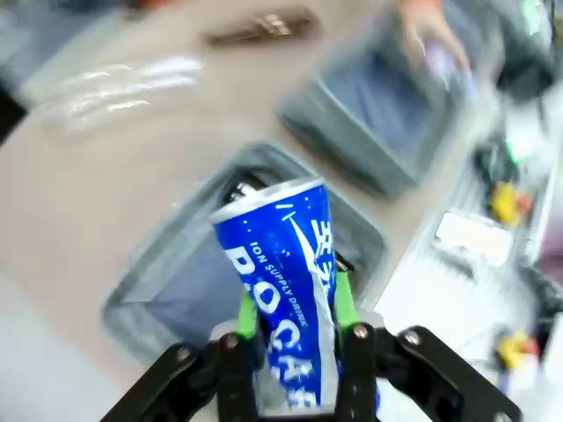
depth reading for point 221,94 = 45.3cm
depth reading for the blue can at 286,291 = 11.7cm
depth reading for point 185,119 = 43.3cm
depth reading for point 301,373 = 12.4cm
depth reading for point 70,238 = 36.2cm
